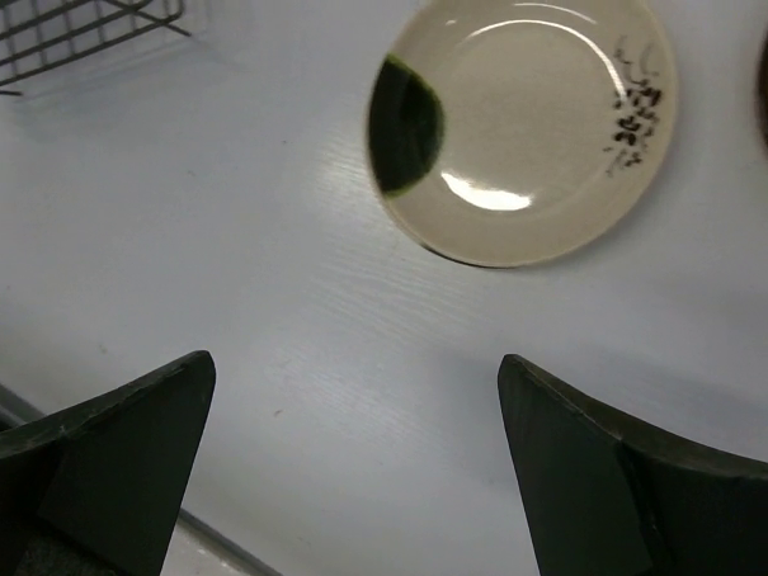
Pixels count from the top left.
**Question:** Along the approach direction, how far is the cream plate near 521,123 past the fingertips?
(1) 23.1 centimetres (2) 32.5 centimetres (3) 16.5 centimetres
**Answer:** (3)

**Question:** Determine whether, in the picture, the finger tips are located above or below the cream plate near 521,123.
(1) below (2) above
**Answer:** (1)

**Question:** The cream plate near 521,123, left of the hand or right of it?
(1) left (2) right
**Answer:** (2)

